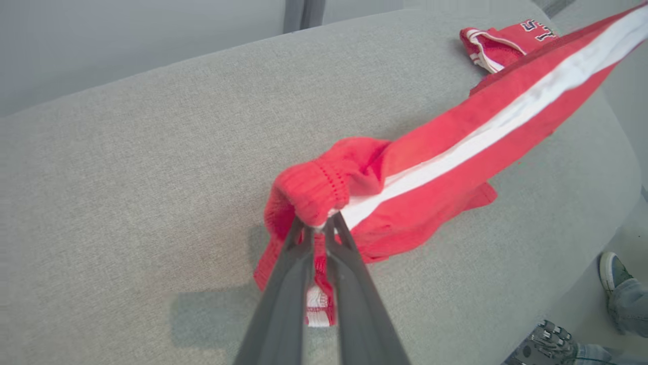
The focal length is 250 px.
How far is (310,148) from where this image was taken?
27.8 cm

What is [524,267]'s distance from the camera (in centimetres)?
31.9

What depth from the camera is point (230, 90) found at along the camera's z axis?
28.5 centimetres

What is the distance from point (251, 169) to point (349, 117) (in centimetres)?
13.1

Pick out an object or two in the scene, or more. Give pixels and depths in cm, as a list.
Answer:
- garment [430,152]: 13.0 cm

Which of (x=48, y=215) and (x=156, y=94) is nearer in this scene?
(x=48, y=215)

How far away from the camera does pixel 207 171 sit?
0.25m

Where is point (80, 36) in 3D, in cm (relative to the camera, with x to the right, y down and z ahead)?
(-41.0, -24.2, 39.6)

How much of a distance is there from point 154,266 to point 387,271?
220 millimetres

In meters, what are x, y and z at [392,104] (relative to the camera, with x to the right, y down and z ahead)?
(0.091, -0.096, 0.324)

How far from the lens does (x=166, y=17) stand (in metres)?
0.45

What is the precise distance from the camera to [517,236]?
322 mm

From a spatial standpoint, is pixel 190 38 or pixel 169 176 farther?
pixel 190 38

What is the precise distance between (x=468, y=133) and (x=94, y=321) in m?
0.31

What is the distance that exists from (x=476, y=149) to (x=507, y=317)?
0.928 feet

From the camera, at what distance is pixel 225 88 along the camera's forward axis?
0.933 ft

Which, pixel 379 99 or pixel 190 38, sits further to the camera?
pixel 190 38

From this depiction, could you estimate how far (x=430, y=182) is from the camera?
0.13 m
